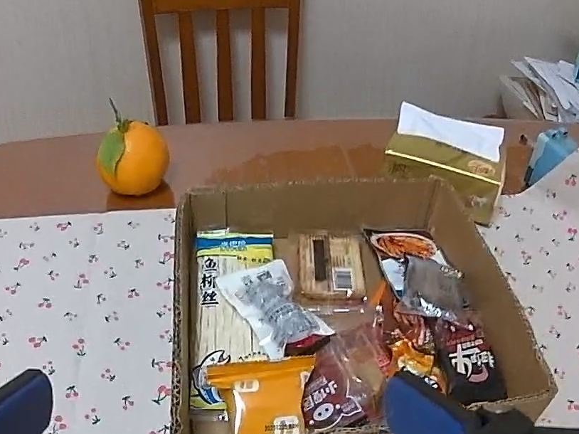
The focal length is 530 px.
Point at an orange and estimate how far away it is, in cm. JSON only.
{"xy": [131, 162], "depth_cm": 54.3}
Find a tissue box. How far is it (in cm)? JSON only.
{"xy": [412, 156], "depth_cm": 52.3}
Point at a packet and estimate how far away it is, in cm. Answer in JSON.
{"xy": [262, 393], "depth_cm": 33.3}
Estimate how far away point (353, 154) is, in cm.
63.5
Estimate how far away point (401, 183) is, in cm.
47.1
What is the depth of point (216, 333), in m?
0.398
